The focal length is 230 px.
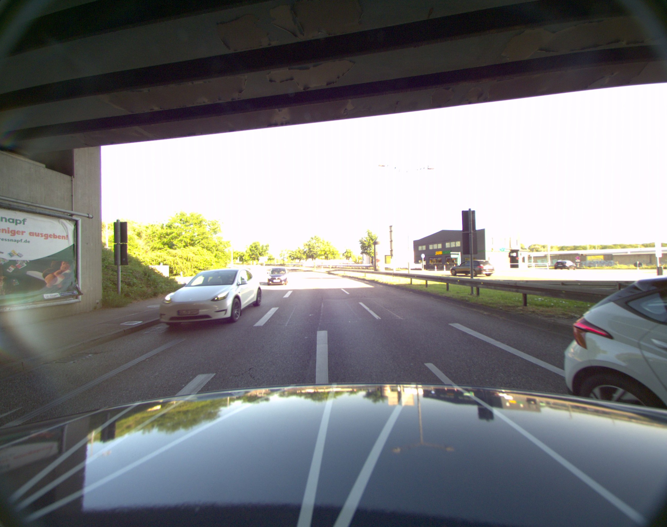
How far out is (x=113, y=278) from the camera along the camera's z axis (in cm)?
1129

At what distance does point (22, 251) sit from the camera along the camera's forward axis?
247 inches

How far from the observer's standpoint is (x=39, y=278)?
660 cm

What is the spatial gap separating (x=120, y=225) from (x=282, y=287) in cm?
1170

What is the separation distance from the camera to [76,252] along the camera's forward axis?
7.52m

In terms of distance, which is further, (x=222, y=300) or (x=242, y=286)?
(x=242, y=286)

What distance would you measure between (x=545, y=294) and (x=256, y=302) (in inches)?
360

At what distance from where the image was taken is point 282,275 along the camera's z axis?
69.0ft

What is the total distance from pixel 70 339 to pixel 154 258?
142 feet

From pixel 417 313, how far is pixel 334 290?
8088 millimetres

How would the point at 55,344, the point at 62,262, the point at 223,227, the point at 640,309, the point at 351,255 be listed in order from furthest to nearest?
the point at 351,255
the point at 223,227
the point at 62,262
the point at 55,344
the point at 640,309

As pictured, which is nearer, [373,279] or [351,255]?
[373,279]

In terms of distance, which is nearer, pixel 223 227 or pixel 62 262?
pixel 62 262

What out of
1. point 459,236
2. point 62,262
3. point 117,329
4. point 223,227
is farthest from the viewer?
point 223,227

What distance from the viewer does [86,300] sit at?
792cm

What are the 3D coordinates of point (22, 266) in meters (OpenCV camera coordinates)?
(-8.30, 0.01, 6.22)

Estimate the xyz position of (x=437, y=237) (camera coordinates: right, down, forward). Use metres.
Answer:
(22.44, -6.31, 51.04)

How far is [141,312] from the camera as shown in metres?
8.56

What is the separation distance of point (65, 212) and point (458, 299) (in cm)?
1366

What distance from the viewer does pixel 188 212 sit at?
56384 millimetres

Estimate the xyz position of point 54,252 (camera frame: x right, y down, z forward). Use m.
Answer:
(-8.34, -0.41, 6.98)

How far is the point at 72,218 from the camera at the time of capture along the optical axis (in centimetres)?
695

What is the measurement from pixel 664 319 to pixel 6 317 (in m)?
11.5
